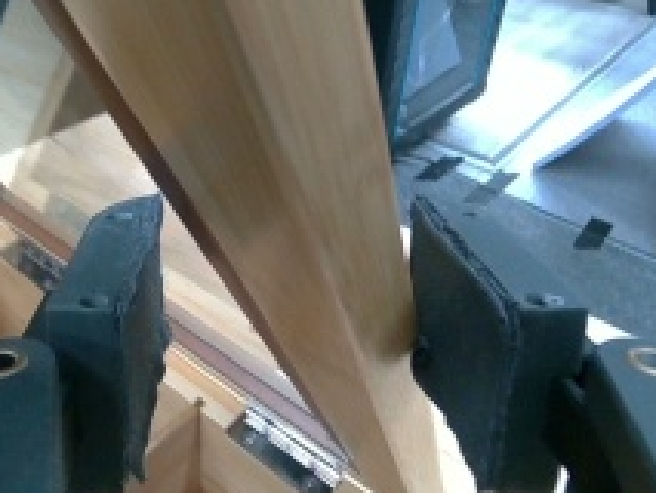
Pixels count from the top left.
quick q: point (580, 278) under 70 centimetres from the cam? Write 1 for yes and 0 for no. 0
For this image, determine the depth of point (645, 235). 168 centimetres
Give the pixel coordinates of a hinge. (275, 442)
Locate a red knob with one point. not in view
